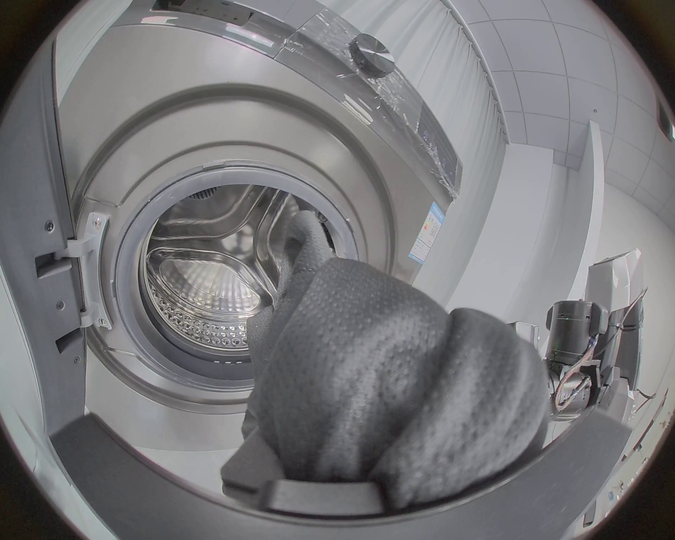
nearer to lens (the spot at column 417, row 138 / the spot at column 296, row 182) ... spot at column 296, row 182
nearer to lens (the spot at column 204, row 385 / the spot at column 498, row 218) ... spot at column 204, row 385
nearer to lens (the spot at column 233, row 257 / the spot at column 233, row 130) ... spot at column 233, row 130
